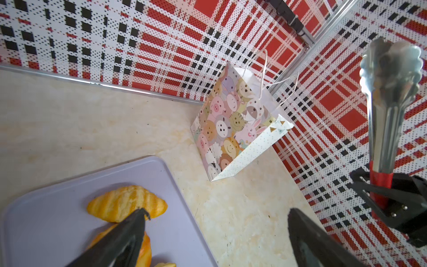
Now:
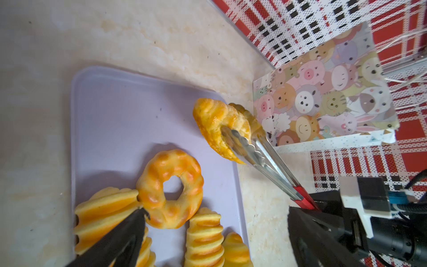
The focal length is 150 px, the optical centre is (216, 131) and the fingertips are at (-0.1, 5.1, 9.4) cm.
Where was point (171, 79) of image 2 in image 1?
[101, 168]
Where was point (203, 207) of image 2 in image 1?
[156, 265]
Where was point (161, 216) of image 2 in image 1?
out of view
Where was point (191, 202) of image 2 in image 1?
[138, 264]
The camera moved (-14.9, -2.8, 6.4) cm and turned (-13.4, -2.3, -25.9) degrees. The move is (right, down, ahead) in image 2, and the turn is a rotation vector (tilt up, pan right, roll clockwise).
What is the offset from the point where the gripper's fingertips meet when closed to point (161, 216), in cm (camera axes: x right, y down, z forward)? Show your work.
In image 1: out of view, so can't triangulate
Depth ~ 19.6 cm
Right of the camera ~ -7.2 cm
Down from the camera ~ 10.3 cm
From the fingertips = (right, down, depth) - fingertips = (-7.2, 10.3, 19.6) - (-0.1, 5.1, 9.4) = (-7.1, 5.2, 10.2) cm
Between the fingers? no
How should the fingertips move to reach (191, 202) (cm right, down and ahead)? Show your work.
In image 1: (138, 264)
Lens distortion: small
Without the rotation = (138, 264) rotated by (13.4, 2.3, 25.9) degrees = (119, 173)
Shift in x = 119 - 191 = -72 px
Pixels from centre = 119 - 216 = -97 px
Depth = (focal length * move right - pixels from centre * move ahead) / shift = (150 * (-14.9) - (-97) * 6.4) / (-72) = (-2235 - (-620.8)) / (-72) = -1614.2 / (-72) = 22.4 cm
Right of the camera ~ -3.8 cm
Down from the camera ~ 9.9 cm
From the fingertips = (right, down, depth) - fingertips = (-3.8, 9.9, 22.4) - (-0.1, 5.1, 9.4) = (-3.7, 4.8, 13.0) cm
Between the fingers? no
